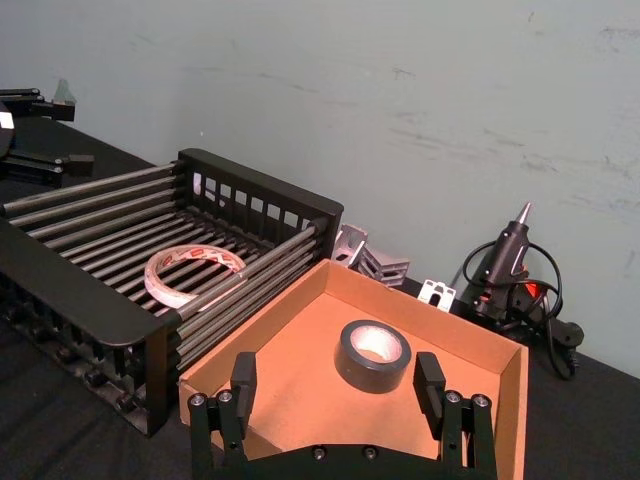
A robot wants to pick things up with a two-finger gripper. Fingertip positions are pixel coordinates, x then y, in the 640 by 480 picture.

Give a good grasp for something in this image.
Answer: [[325, 345], [416, 380]]

